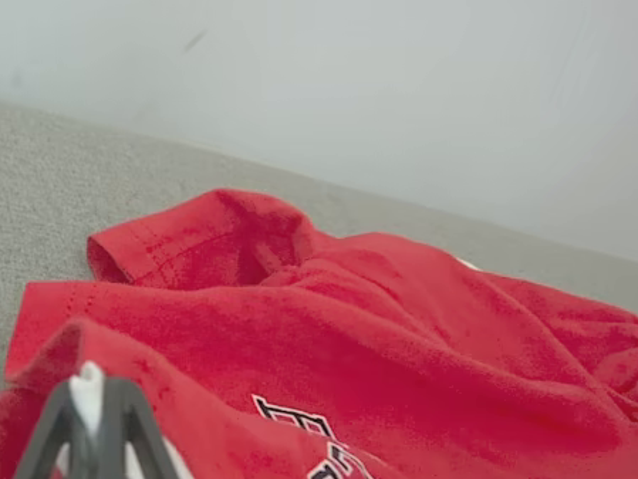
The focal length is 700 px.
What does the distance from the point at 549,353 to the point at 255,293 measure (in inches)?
5.42

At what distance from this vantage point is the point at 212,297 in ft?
0.64

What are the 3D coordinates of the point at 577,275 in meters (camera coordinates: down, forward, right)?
(0.027, 0.542, 0.166)

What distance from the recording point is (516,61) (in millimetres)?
667

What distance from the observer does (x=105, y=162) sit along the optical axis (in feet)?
1.01

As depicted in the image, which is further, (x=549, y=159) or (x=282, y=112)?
(x=549, y=159)

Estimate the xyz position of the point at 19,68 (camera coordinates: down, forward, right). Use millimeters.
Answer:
(-125, 466, -206)

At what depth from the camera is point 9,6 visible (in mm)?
437

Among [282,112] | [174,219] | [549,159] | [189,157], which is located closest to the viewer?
[174,219]

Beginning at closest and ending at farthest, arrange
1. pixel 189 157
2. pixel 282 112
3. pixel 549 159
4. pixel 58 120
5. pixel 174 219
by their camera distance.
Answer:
1. pixel 174 219
2. pixel 58 120
3. pixel 189 157
4. pixel 282 112
5. pixel 549 159

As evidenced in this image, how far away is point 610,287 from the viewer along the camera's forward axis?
1.844 feet

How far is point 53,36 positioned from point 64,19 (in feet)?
0.05

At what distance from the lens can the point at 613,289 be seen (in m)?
0.56

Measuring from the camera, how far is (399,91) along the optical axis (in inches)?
24.97

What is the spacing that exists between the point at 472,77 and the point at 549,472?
46.2cm

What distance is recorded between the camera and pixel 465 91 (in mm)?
664

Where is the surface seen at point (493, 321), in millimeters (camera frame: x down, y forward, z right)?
(32, 290, 62)

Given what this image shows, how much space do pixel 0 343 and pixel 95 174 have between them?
0.399 ft

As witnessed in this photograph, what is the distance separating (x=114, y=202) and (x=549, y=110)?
20.84 inches

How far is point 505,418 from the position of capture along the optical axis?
24.2 centimetres

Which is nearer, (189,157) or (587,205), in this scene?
(189,157)

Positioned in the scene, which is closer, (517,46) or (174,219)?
(174,219)

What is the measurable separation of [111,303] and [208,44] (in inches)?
15.02
